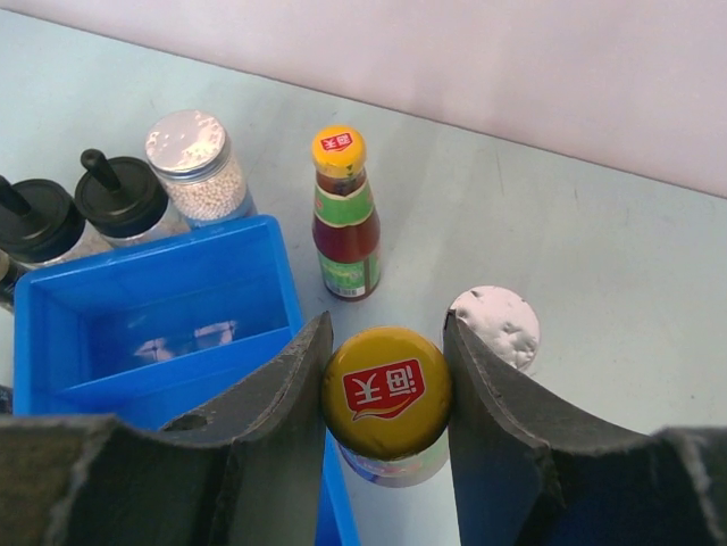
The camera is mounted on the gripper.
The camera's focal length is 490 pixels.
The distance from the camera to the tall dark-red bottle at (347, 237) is 35.4 cm.
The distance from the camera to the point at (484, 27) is 43.8 cm.
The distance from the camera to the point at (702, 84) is 40.8 cm.
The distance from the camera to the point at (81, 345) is 42.2 cm.
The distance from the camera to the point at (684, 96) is 42.3 cm.
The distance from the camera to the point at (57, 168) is 53.1 cm.
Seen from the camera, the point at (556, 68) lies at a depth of 44.6 cm.
